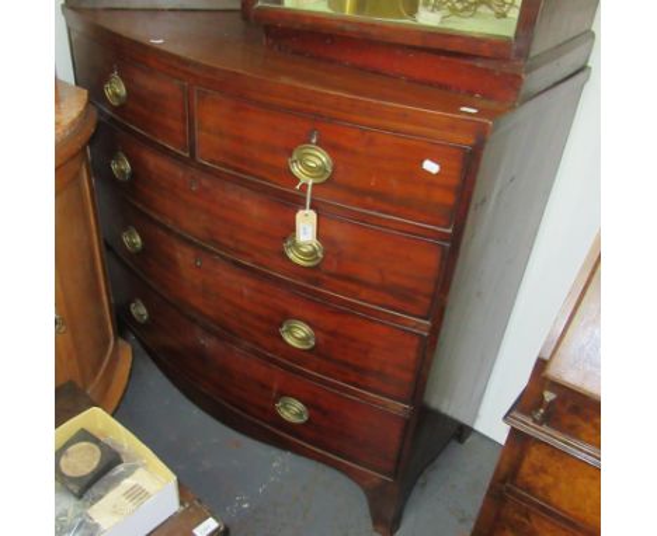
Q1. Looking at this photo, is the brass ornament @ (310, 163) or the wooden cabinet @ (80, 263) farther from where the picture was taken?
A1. The wooden cabinet, I'd say.

